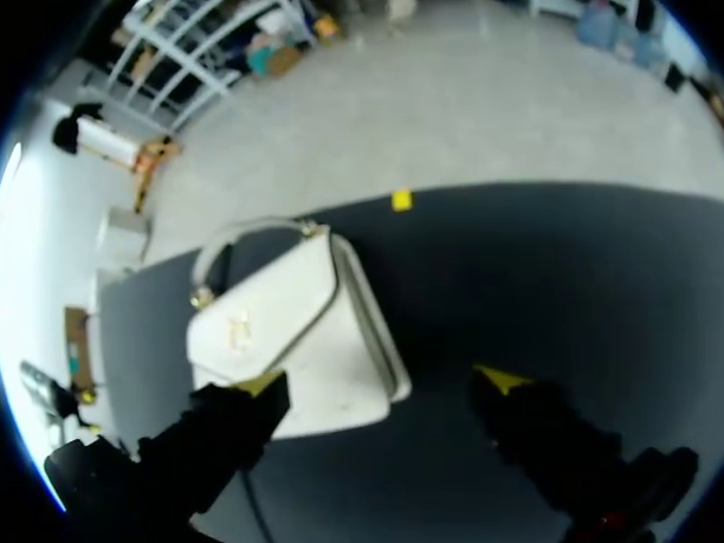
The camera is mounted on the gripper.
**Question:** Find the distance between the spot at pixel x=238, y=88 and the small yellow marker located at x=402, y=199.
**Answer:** 2909 mm

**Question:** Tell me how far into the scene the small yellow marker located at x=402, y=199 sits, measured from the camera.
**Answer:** 211 mm

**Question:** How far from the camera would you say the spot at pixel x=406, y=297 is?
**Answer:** 195 mm

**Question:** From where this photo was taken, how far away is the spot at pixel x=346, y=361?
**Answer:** 143 mm

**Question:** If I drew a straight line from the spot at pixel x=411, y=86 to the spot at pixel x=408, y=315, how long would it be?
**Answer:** 1467 mm

